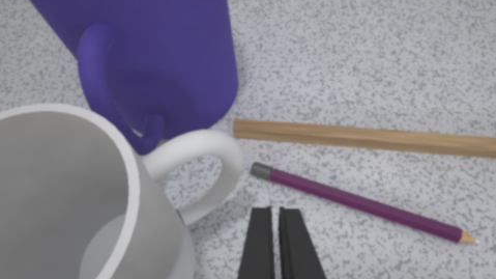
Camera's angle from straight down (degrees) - 30 degrees
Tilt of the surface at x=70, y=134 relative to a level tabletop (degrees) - 88 degrees
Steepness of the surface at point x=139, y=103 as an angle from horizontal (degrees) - 89 degrees
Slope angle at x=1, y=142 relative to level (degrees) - 89 degrees
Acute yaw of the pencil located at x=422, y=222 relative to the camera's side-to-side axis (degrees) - 22 degrees
